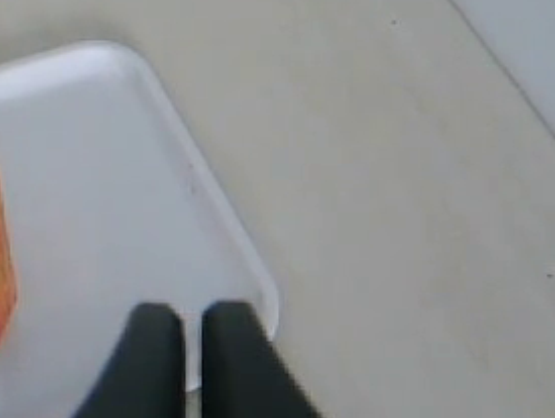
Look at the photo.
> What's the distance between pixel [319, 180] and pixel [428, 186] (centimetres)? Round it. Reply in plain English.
approx 6 cm
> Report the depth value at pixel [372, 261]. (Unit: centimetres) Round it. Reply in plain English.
Somewhere near 48 cm.
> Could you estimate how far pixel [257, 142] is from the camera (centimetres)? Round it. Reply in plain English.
It's 51 cm away.
